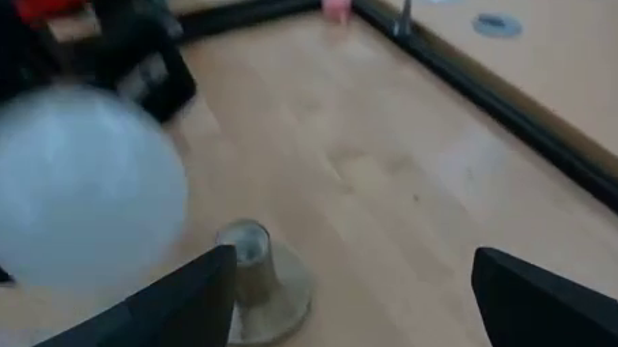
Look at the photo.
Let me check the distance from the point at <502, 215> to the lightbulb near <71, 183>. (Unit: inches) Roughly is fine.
About 15 in

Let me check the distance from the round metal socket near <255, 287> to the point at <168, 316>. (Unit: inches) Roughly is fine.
About 11 in

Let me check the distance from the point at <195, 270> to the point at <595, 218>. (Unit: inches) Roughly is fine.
About 18 in

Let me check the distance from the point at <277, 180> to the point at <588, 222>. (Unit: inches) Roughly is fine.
About 12 in

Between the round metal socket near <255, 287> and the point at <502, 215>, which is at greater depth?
The point at <502, 215>

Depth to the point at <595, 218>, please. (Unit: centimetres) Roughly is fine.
About 42 cm

